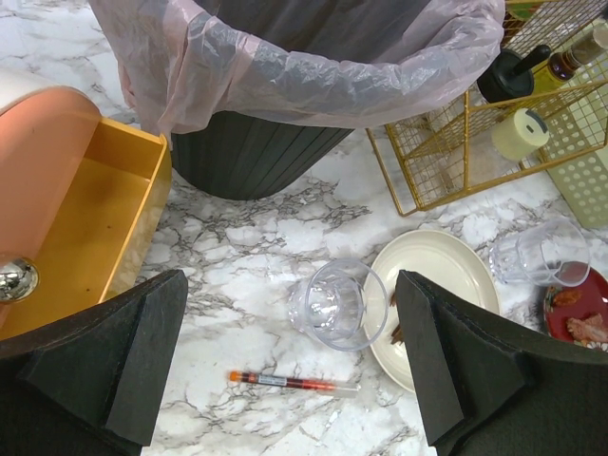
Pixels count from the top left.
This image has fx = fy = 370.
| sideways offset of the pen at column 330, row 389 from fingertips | Right: 3.2 cm. |
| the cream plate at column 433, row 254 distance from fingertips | 37.7 cm. |
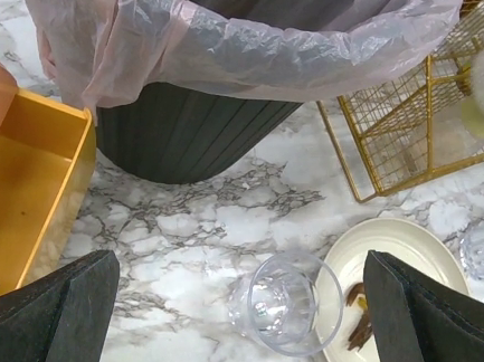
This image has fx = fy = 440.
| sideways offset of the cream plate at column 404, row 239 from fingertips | Right: 17.1 cm. |
